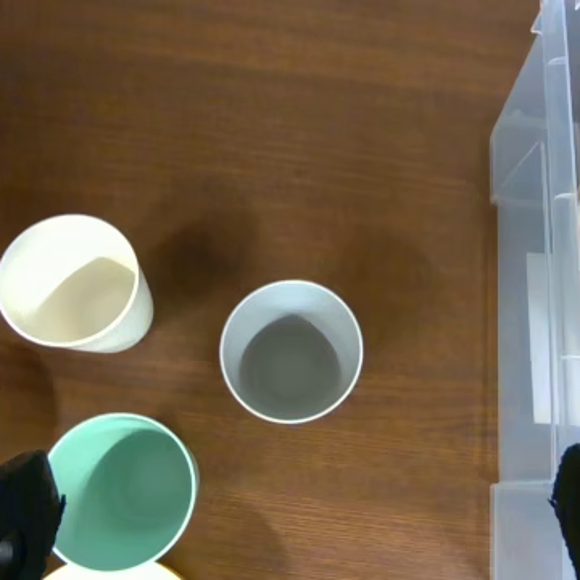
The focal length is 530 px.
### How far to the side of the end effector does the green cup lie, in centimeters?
Probably 11.9 cm to the left.

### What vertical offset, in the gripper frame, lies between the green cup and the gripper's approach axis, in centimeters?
That's 18.0 cm down, gripper frame.

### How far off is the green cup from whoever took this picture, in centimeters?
Somewhere near 33.3 cm.

